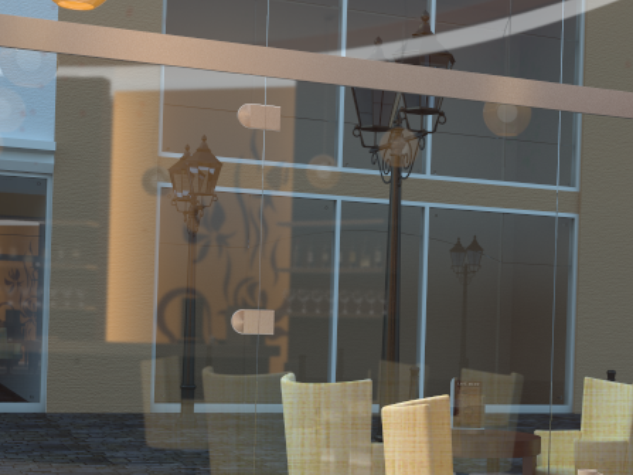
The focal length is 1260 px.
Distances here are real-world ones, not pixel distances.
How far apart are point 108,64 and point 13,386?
1543 mm

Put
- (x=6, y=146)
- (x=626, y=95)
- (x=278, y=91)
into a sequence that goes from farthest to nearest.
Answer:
1. (x=626, y=95)
2. (x=278, y=91)
3. (x=6, y=146)

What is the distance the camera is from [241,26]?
246 inches

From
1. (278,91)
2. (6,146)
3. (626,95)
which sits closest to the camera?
(6,146)

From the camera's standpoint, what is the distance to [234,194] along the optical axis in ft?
20.3

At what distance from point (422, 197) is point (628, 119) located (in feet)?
4.35

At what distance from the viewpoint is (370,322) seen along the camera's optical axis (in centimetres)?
638

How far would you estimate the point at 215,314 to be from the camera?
20.1 feet

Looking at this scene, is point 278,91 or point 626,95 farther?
point 626,95

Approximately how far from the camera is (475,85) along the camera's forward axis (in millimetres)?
6619

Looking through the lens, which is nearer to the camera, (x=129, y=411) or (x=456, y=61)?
(x=129, y=411)

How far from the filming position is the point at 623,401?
681cm

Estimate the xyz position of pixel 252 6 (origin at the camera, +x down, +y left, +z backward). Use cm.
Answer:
(-112, 30, -628)

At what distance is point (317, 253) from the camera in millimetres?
6311

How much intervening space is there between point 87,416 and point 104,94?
58.7 inches

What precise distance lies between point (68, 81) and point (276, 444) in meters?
1.97

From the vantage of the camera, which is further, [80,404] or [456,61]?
[456,61]

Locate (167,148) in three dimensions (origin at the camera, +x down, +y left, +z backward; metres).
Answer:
(-0.42, 0.69, -6.11)

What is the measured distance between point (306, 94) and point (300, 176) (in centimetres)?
41

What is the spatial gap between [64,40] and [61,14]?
119 millimetres

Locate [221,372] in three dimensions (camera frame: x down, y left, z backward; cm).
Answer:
(65, 46, -613)

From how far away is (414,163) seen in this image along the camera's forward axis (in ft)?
21.3

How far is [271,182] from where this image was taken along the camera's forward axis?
20.5ft
